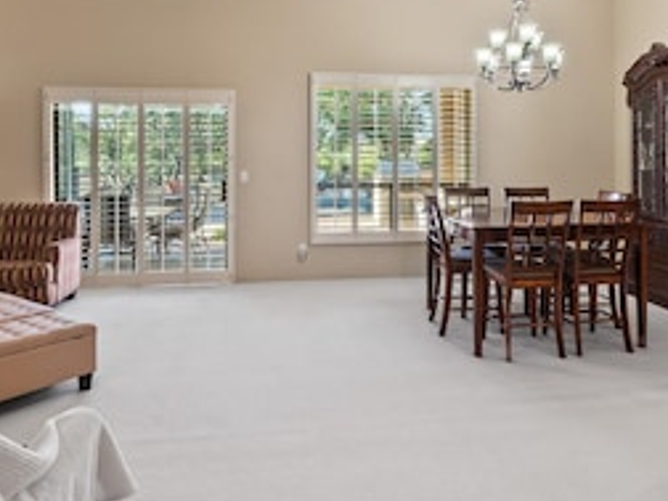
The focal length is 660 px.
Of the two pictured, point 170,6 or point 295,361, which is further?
point 170,6

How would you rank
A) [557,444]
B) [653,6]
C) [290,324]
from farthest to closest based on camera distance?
[653,6] → [290,324] → [557,444]

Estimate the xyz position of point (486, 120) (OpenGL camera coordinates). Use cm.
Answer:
(182, 158, -762)

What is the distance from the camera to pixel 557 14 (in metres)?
7.53

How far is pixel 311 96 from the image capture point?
7349 millimetres

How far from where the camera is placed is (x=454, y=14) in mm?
7372

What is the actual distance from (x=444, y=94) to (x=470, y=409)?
4.59m

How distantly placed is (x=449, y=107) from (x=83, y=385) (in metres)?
4.98

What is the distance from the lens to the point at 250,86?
7294mm

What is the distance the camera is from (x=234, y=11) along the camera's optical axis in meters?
7.13

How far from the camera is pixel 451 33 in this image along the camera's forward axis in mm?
7413

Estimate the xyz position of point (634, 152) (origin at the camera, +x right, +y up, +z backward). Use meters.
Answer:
(3.19, 1.06, -6.74)

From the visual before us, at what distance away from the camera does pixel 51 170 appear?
23.6ft

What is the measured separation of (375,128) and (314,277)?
1.83 meters

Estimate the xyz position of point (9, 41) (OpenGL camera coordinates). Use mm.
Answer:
(-3401, 2252, -6951)

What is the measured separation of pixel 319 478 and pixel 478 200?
4.67 meters

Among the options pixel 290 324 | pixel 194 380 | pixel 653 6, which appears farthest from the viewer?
pixel 653 6

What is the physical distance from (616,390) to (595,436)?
28.8 inches

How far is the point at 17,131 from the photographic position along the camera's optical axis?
7.12 meters

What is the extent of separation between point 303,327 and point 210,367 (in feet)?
3.63

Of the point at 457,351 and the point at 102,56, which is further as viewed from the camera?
the point at 102,56

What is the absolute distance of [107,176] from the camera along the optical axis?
23.9ft

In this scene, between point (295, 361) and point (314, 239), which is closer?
point (295, 361)
